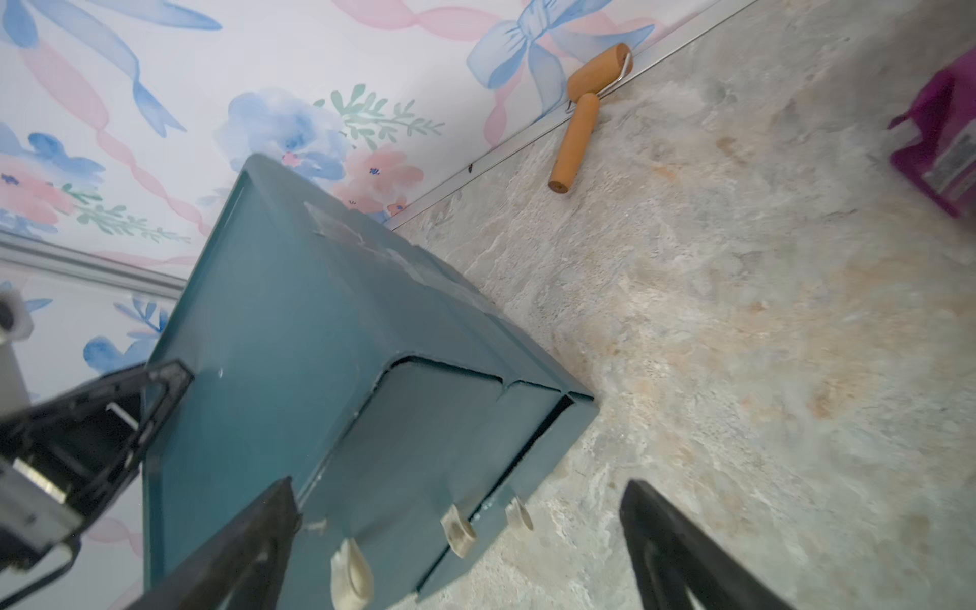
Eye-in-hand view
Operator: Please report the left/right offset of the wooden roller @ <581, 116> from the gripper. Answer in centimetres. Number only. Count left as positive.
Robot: -10.9
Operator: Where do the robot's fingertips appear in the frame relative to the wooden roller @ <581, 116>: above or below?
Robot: below
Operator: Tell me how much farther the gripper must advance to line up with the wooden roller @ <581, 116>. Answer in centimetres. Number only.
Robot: 31.4
